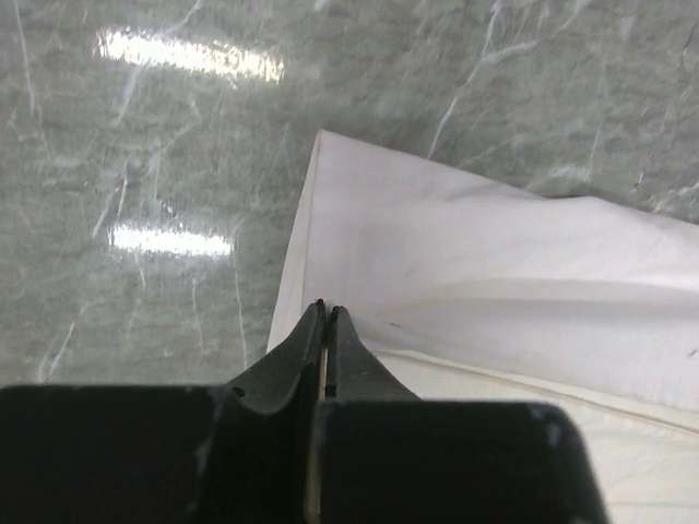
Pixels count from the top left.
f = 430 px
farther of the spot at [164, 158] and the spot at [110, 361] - the spot at [110, 361]
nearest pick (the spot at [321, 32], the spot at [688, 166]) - the spot at [321, 32]
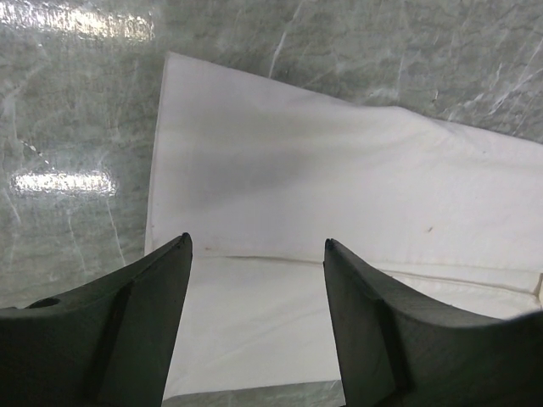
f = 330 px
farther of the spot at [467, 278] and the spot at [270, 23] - the spot at [467, 278]
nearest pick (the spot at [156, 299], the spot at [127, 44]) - the spot at [156, 299]
